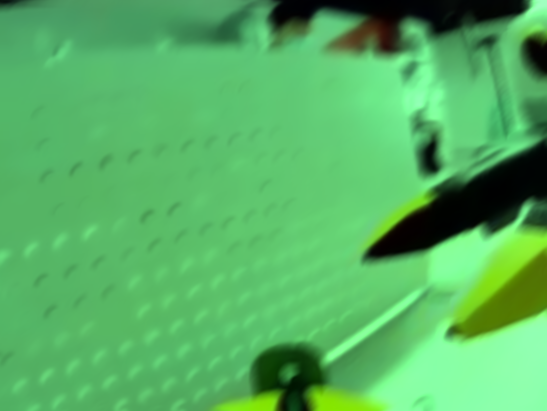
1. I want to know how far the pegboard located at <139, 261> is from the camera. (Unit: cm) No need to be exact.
About 31 centimeters from the camera.
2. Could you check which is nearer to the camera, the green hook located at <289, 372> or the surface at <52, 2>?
That would be the green hook located at <289, 372>.
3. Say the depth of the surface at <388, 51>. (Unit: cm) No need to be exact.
Around 446 centimeters.
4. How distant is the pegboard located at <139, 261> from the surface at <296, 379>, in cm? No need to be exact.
roughly 23 centimeters
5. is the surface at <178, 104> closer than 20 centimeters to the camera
nope
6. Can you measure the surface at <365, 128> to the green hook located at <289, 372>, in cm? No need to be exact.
Around 41 centimeters.
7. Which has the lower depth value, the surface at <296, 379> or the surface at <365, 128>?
The surface at <296, 379> sits closer.
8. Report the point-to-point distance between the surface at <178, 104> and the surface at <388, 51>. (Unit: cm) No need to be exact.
480 centimeters
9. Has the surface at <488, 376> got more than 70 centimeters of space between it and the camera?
nope
